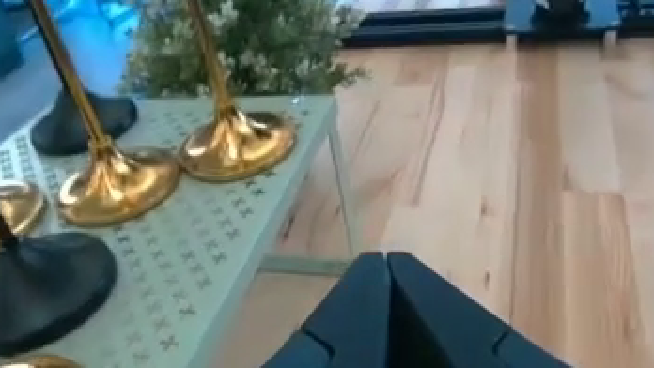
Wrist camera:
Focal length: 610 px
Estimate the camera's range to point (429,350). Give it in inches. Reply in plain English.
The z-distance from the camera to point (429,350) is 3.0 inches.
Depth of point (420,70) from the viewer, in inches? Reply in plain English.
The estimated depth of point (420,70) from the camera is 28.9 inches.
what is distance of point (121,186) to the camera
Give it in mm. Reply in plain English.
The distance from the camera to point (121,186) is 327 millimetres.
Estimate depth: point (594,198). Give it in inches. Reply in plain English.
The z-distance from the camera to point (594,198) is 19.2 inches.
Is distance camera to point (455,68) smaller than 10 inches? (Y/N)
N.
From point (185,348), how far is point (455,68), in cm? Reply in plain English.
The straight-line distance between point (185,348) and point (455,68) is 56.2 centimetres.
